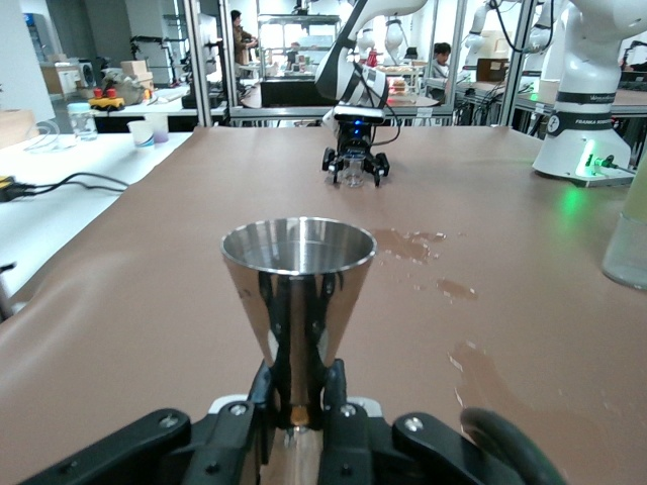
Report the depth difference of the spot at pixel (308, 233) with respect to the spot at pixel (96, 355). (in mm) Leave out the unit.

-242

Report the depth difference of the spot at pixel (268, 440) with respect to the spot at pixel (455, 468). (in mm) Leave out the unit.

41

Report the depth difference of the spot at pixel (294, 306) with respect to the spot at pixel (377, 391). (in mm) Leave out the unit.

-241

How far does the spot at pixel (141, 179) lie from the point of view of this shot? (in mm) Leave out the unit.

901

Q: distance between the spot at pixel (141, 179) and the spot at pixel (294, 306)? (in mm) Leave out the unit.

918

